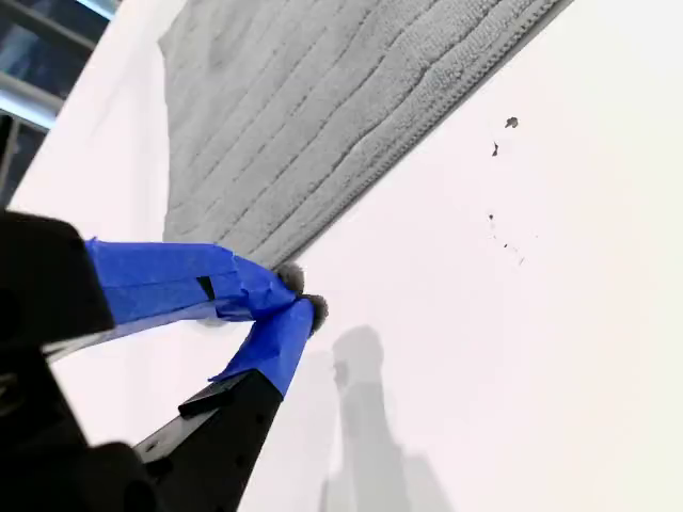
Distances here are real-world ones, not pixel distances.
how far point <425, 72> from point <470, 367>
9.9 cm
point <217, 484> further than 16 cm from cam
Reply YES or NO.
NO
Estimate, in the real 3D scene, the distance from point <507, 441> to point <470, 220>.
5.8 cm
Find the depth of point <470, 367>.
12.6 cm
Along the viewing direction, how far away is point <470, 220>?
13.7 cm
